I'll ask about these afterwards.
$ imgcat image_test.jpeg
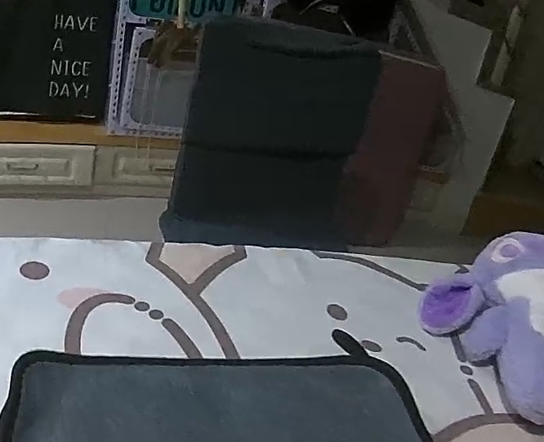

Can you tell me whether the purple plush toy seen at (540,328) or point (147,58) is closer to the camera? The purple plush toy seen at (540,328)
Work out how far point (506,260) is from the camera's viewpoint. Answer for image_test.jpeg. 1.9 feet
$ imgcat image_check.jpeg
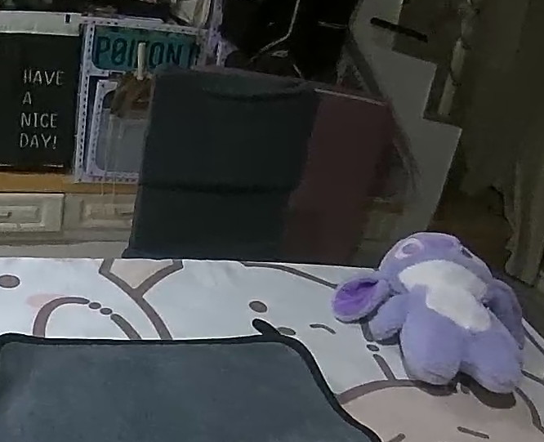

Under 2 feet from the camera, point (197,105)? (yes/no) No
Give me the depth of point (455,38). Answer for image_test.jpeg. 7.2 feet
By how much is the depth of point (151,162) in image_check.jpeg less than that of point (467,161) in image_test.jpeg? 4.1 feet
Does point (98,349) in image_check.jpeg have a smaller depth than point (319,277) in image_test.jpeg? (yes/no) Yes
